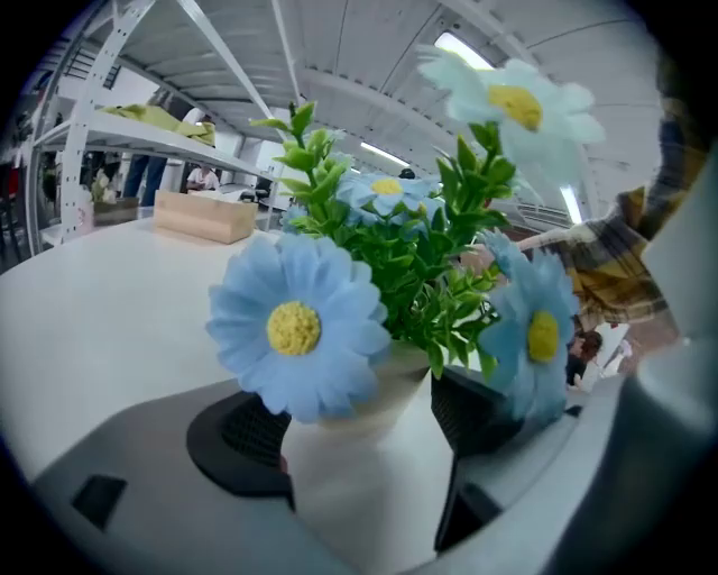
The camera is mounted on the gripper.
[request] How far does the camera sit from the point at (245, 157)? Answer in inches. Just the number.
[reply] 57.1
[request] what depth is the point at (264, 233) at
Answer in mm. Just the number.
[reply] 442
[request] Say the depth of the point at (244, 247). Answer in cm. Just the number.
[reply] 30.4
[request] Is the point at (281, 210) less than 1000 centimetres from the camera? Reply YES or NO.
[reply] YES
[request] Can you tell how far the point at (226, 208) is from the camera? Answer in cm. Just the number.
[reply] 25.5
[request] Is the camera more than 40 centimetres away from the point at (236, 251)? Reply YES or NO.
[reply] NO
